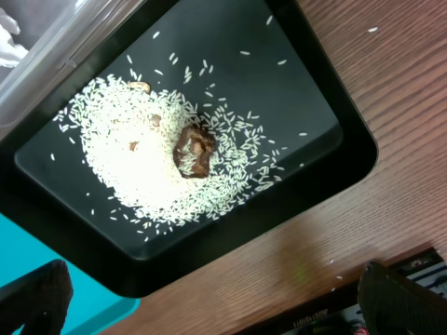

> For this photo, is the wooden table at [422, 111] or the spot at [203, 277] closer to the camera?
wooden table at [422, 111]
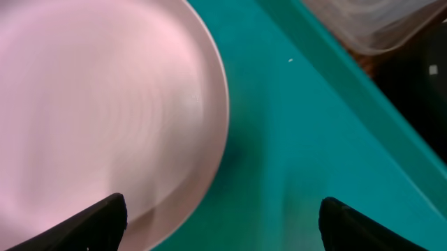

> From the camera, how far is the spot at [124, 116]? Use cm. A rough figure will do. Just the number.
15
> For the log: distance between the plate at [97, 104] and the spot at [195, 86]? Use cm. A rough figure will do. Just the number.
7
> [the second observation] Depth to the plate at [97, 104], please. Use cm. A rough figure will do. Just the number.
15
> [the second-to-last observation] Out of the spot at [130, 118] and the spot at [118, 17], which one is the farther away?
spot at [130, 118]
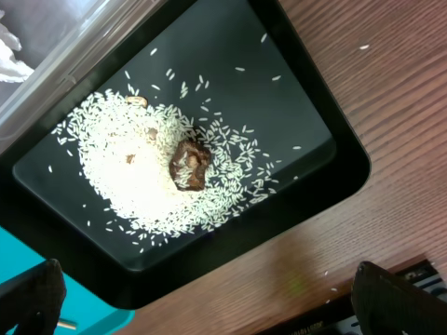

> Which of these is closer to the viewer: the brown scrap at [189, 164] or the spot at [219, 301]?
brown scrap at [189, 164]
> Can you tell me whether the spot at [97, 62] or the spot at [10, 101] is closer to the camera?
spot at [10, 101]
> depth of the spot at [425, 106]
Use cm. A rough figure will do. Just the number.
25
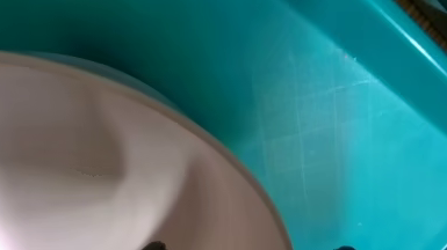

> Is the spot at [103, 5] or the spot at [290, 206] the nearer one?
spot at [103, 5]
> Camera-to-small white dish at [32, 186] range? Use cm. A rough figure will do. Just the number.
12
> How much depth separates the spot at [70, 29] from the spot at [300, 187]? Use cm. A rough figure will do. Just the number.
3
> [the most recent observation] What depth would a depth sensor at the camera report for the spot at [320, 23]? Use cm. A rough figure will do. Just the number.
11
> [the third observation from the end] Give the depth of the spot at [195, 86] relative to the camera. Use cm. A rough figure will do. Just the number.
15
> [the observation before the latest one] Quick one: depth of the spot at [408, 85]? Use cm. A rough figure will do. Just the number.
24
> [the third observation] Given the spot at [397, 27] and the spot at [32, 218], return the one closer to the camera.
spot at [397, 27]
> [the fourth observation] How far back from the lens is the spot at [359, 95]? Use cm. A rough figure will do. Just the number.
12
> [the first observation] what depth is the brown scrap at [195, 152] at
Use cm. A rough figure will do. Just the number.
23
